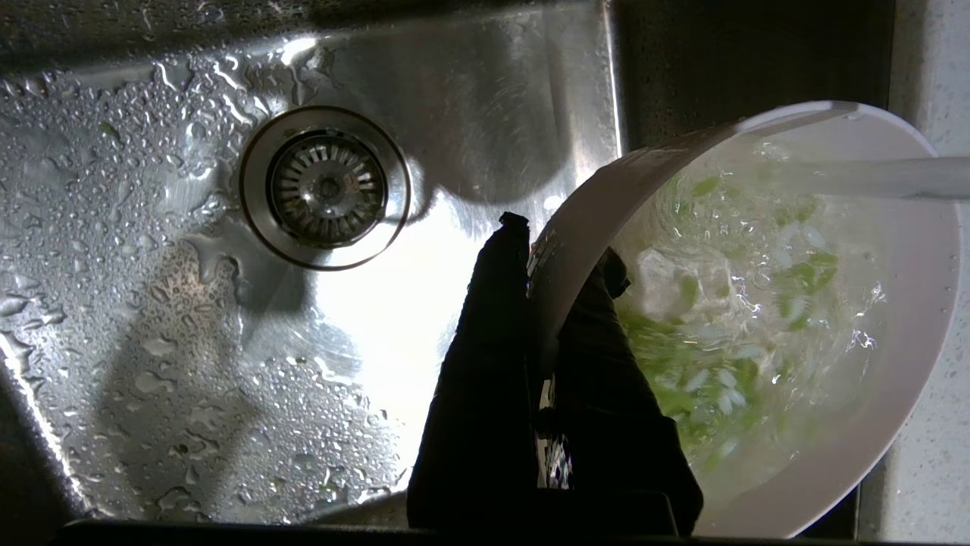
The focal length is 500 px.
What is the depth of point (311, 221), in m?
0.361
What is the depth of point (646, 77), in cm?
32.5
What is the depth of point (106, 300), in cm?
33.4
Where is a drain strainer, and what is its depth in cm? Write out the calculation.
Pixel: (324, 173)
Opposite edges: (242, 188), (408, 188)
Apparent size = 408 − 242 = 166 px
Real size ≈ 11.5 cm
Distance from the camera = focal length × real size / apparent size = 500 × 11.5 / 166 = 34.6 cm
